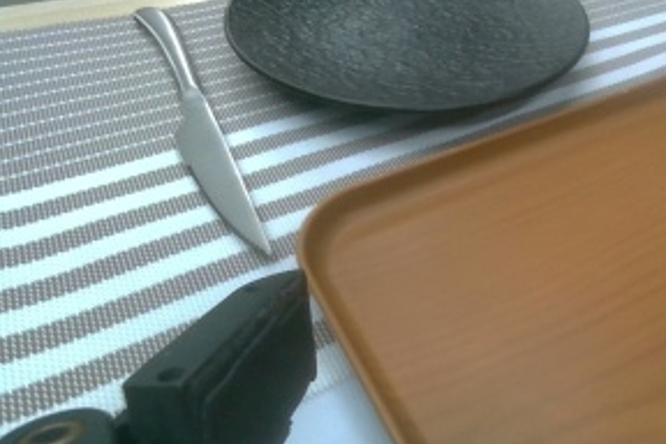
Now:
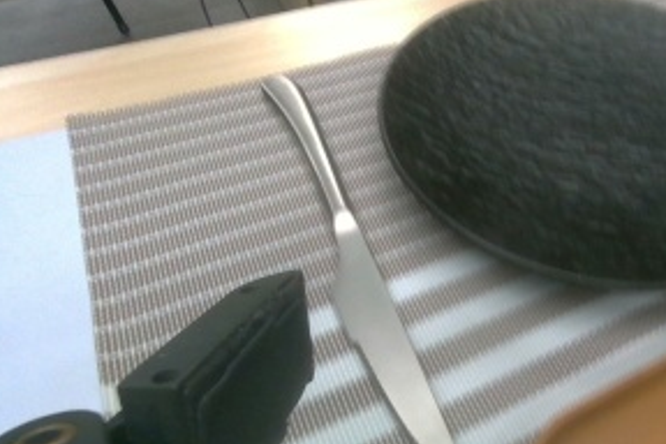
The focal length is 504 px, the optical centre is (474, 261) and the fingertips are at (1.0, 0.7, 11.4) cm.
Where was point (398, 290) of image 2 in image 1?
[235, 138]
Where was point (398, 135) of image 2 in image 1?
[241, 32]
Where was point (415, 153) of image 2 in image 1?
[255, 43]
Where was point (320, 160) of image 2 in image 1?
[178, 59]
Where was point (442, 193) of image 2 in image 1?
[275, 66]
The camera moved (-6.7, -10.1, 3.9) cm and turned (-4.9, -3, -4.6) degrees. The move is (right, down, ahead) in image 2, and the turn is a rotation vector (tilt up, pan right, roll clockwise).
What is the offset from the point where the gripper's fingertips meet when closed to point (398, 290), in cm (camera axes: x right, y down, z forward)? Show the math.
Same point in image 1: (235, 138)
Lens distortion: small
Corrected for the turn = (235, 138) rotated by (4.9, 3, 4.6) degrees = (273, 77)
Parallax in y = 77 - 290 = -213 px
Pixels from centre = 77 - 261 = -184 px
Depth = (focal length * move down - pixels from centre * move ahead) / parallax = (504 * (-10.1) - (-184) * 3.9) / (-213) = (-5090.4 - (-717.6)) / (-213) = -4372.8 / (-213) = 20.5 cm
Right of the camera = (x - centre x) * depth / focal length = (398 - 474) * 20.5 / 504 = -3.1 cm
Down from the camera = (y - centre y) * depth / focal length = (290 - 261) * 20.5 / 504 = 1.2 cm
Offset = (right, down, depth) - fingertips = (-3.1, 1.2, 20.5) - (1.0, 0.7, 11.4) = (-4.1, 0.5, 9.1) cm
Would the fingertips close on that exact spot? no
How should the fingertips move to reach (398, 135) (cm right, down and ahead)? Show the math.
Same point in image 1: (241, 32)
Lens distortion: small
Corrected for the turn = (241, 32) rotated by (4.9, 3, 4.6) degrees = (284, -34)
Parallax in y = -34 - 135 = -169 px
Pixels from centre = -34 - 261 = -295 px
Depth = (focal length * move down - pixels from centre * move ahead) / parallax = (504 * (-10.1) - (-295) * 3.9) / (-169) = (-5090.4 - (-1150.5)) / (-169) = -3939.9 / (-169) = 23.3 cm
Right of the camera = (x - centre x) * depth / focal length = (398 - 474) * 23.3 / 504 = -3.5 cm
Down from the camera = (y - centre y) * depth / focal length = (135 - 261) * 23.3 / 504 = -5.8 cm
Offset = (right, down, depth) - fingertips = (-3.5, -5.8, 23.3) - (1.0, 0.7, 11.4) = (-4.5, -6.5, 11.9) cm
Would the fingertips close on that exact spot? no
